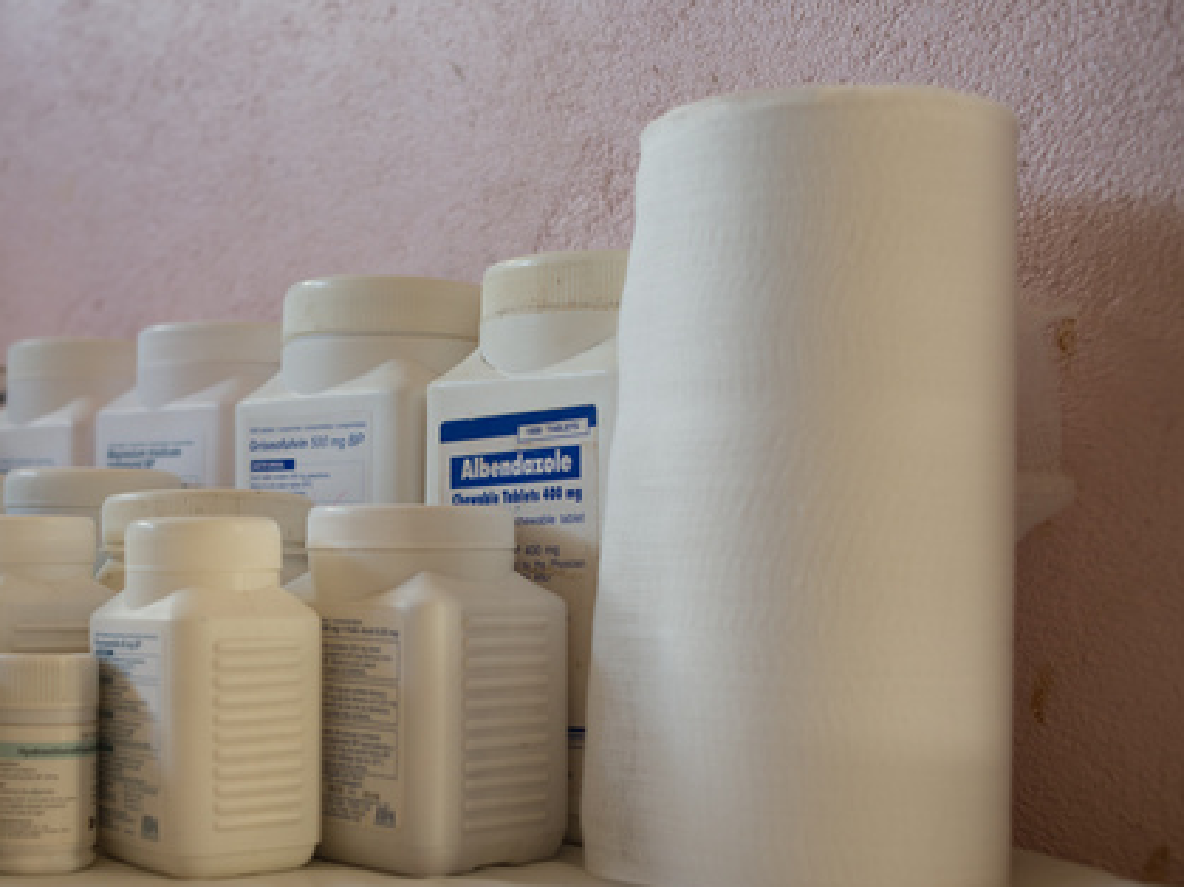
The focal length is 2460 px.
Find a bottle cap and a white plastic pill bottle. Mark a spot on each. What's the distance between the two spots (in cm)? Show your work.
Bottle cap: pixel (207, 507), depth: about 81.2 cm
White plastic pill bottle: pixel (541, 433), depth: about 82.6 cm
Gap across the image: about 11.4 cm
Depth gap = 82.6 - 81.2 = 1.4 cm
Distance = sqrt(gap across the image^2 + depth gap^2) = sqrt(11.4^2 + 1.4^2) = 11.5 cm
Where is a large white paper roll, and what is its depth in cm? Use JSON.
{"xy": [815, 507], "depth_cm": 72.9}
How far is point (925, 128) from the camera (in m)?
0.733
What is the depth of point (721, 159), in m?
0.744
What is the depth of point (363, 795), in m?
0.778
